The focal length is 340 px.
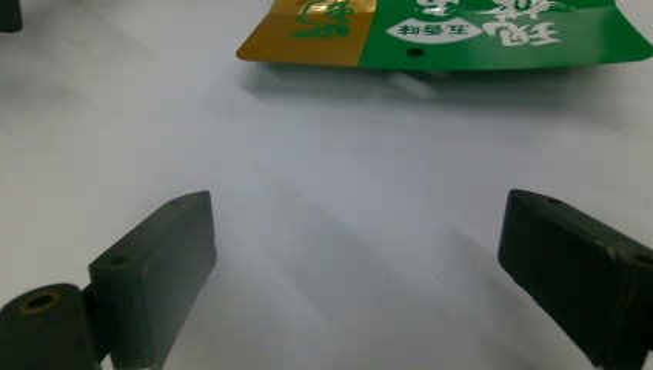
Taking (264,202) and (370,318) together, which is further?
(264,202)

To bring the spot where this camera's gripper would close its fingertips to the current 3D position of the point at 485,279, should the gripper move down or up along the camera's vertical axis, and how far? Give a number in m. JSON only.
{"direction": "down", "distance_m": 0.024}

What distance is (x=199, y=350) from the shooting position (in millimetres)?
112

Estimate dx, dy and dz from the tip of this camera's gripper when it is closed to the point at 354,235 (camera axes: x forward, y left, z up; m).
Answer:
(0.010, -0.002, -0.012)

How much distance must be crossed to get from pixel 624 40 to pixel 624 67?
0.43 inches

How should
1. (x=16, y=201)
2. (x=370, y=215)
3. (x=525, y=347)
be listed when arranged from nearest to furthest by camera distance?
1. (x=525, y=347)
2. (x=370, y=215)
3. (x=16, y=201)

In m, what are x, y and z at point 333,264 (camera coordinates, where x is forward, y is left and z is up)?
(0.119, -0.003, -0.028)

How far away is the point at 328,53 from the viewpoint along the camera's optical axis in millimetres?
148

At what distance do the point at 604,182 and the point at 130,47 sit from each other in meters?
0.244

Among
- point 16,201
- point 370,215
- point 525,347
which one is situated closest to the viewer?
point 525,347

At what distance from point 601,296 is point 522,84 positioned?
0.354ft

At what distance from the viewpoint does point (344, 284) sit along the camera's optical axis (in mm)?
115

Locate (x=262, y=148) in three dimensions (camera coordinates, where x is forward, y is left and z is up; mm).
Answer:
(148, 28, 16)

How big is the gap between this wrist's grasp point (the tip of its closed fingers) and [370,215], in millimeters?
16

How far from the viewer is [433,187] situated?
0.414 ft

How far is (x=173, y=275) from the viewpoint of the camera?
7.2cm

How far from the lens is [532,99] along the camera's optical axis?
0.137 meters

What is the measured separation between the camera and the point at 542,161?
12.4cm

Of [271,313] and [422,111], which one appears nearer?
[271,313]

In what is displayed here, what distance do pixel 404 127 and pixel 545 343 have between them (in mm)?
89

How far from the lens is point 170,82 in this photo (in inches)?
7.01

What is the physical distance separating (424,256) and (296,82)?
10.1cm

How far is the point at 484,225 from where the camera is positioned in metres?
0.117

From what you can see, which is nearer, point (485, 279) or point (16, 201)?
point (485, 279)

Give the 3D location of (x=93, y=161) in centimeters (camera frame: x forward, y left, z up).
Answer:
(16.1, 11.3, 1.1)

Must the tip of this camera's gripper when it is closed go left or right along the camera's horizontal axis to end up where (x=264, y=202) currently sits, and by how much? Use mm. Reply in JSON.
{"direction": "left", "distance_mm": 34}

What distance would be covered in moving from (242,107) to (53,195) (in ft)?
0.318
